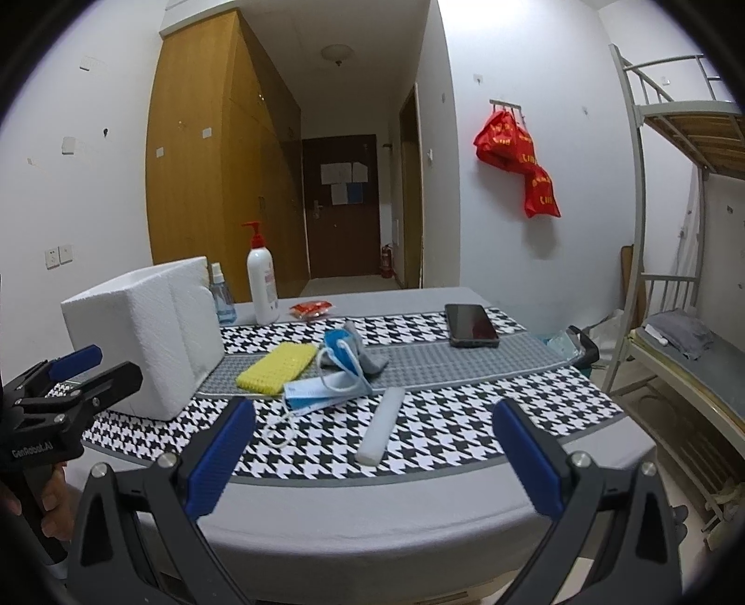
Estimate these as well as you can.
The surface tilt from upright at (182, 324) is 1°.
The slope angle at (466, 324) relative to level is 1°.
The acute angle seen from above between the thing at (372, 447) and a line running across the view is 72°.
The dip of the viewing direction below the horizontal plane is 18°.
